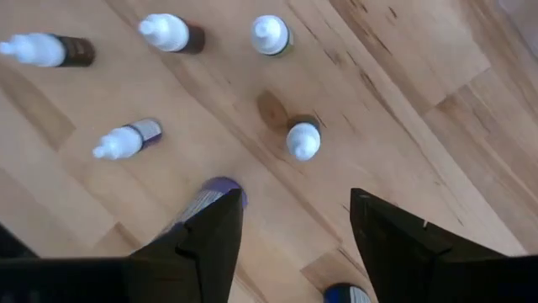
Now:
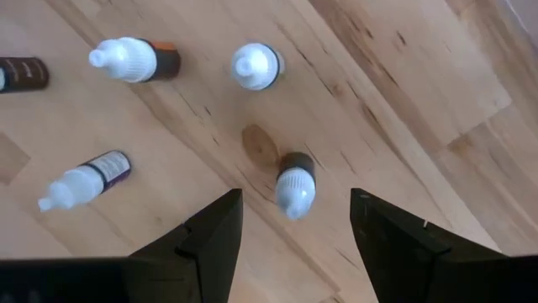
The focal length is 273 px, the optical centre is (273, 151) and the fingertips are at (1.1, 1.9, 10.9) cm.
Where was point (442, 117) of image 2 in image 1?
[430, 80]
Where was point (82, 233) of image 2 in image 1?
[118, 194]
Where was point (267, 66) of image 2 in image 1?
[280, 33]
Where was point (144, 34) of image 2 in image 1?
[177, 13]
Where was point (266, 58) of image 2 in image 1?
[279, 25]
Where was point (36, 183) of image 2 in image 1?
[80, 148]
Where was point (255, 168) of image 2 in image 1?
[268, 130]
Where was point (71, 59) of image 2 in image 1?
[113, 38]
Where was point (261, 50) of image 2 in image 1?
[274, 19]
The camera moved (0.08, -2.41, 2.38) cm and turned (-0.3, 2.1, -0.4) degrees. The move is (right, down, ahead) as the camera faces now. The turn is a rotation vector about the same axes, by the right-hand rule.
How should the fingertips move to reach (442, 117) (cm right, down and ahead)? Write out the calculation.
Match in image 1: (430, 80)
Lens distortion: small
Without the rotation = (430, 80) rotated by (0.3, -2.1, 0.4) degrees = (418, 81)
Shift in y = 81 − 117 = -36 px
Pixels from centre = 81 − 151 = -70 px
Depth = (focal length × move down − pixels from centre × move ahead) ÷ shift = (273 × (-2.41) − (-70) × 2.38) ÷ (-36) = (-657.93 − (-166.6)) ÷ (-36) = -491.33 ÷ (-36) = 13.6 cm
Right of the camera = (x − centre x) × depth ÷ focal length = (442 − 273) × 13.6 ÷ 273 = 8.4 cm
Down from the camera = (y − centre y) × depth ÷ focal length = (117 − 151) × 13.6 ÷ 273 = -1.7 cm
Offset = (right, down, depth) − fingertips = (8.4, -1.7, 13.6) − (1.1, 1.9, 10.9) = (7.3, -3.6, 2.7) cm
Between the fingers? no
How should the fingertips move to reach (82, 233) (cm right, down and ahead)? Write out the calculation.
Match in image 1: (118, 194)
Lens distortion: small
Without the rotation = (118, 194) rotated by (0.3, -2.1, 0.4) degrees = (104, 192)
Shift in y = 192 − 233 = -41 px
Pixels from centre = 192 − 151 = 41 px
Depth = (focal length × move down − pixels from centre × move ahead) ÷ shift = (273 × (-2.41) − 41 × 2.38) ÷ (-41) = (-657.93 − 97.58) ÷ (-41) = -755.51 ÷ (-41) = 18.4 cm
Right of the camera = (x − centre x) × depth ÷ focal length = (82 − 273) × 18.4 ÷ 273 = -12.9 cm
Down from the camera = (y − centre y) × depth ÷ focal length = (233 − 151) × 18.4 ÷ 273 = 5.5 cm
Offset = (right, down, depth) − fingertips = (-12.9, 5.5, 18.4) − (1.1, 1.9, 10.9) = (-14.0, 3.6, 7.5) cm
Between the fingers? no
